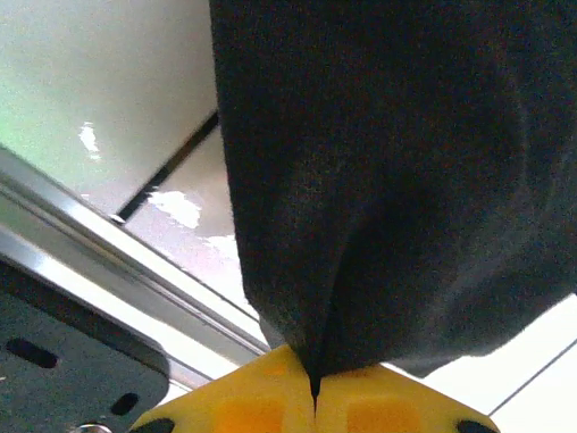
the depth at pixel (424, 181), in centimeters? Its depth is about 13.3cm.
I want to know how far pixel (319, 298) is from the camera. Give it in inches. I'd say 3.6in.
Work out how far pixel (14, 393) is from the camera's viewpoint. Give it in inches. It's about 5.8in away.
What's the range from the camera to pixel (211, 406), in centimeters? Depth: 6.9cm.
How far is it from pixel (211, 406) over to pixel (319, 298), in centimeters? approx 3.1cm
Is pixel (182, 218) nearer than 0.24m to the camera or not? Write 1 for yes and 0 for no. 1
